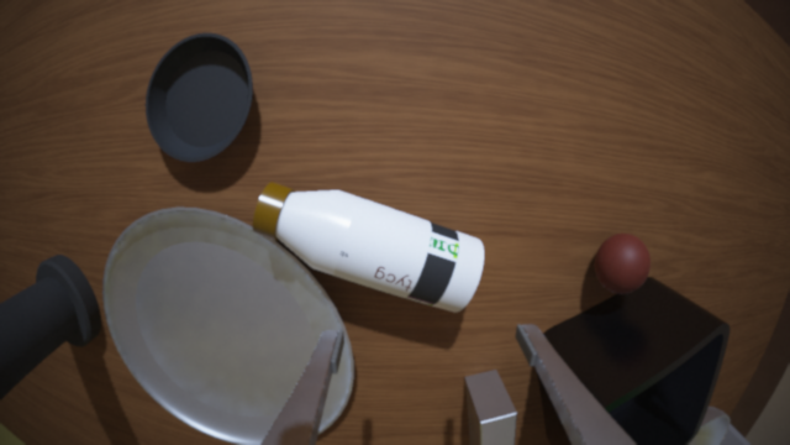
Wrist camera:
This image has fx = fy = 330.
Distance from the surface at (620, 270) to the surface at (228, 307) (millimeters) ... 267
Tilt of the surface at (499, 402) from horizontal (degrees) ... 90
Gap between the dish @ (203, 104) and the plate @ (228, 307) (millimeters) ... 28
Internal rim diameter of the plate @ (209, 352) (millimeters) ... 212
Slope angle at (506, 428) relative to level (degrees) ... 0
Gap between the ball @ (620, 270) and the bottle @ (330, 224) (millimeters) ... 93
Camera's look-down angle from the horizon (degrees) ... 76
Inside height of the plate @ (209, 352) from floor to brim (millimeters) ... 14
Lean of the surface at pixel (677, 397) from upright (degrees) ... 0
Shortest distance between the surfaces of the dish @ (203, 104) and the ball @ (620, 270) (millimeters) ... 239
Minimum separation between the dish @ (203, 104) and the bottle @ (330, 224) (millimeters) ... 35
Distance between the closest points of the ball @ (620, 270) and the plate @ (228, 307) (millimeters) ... 174
